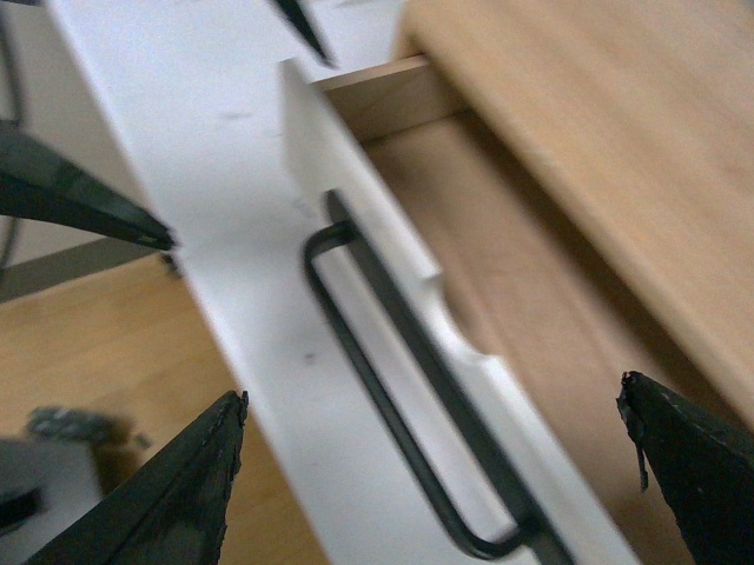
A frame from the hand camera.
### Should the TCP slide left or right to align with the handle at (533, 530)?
right

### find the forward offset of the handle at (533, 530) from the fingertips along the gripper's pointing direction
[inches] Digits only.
1.3

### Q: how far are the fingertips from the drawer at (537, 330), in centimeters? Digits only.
19.0

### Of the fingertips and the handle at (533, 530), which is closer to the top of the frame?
the fingertips

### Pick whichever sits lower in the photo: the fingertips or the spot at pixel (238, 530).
the spot at pixel (238, 530)

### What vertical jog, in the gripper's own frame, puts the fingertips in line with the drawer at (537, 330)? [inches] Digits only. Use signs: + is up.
-3.4

